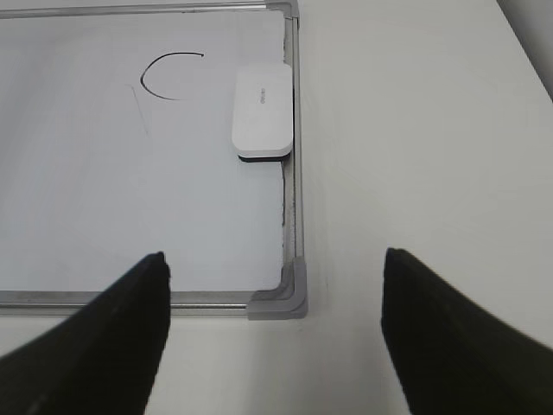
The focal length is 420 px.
Prompt: Work out whether the spot at x=215, y=145 or the spot at x=509, y=366 is the more distant one.
Response: spot at x=215, y=145

Prompt: Camera-to-spot at x=2, y=35 range? (Unit: cm) Just the number.
Response: 57.7

Prompt: Give me the depth of the spot at x=39, y=270. (Unit: cm) Just the number.
Response: 35.9

Prompt: The spot at x=447, y=133 — depth? (Unit: cm) Just the number.
Response: 44.3

